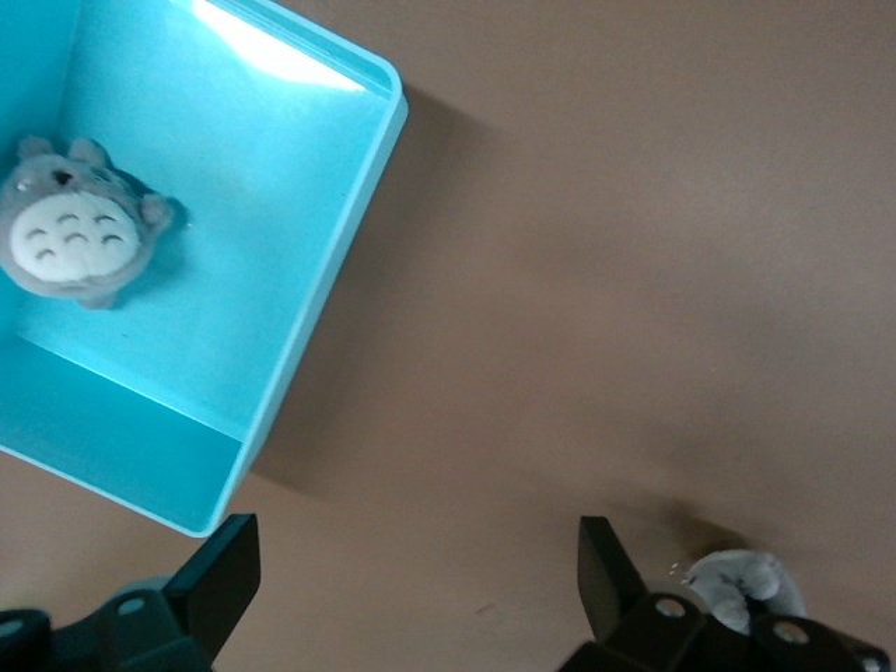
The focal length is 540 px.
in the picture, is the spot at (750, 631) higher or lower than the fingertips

lower

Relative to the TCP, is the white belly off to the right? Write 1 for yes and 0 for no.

0

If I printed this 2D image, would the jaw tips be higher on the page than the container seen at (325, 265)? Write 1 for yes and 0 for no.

0

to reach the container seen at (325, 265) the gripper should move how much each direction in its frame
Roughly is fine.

left 6 cm, then up 9 cm, then forward 14 cm

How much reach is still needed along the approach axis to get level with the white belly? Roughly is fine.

~18 cm

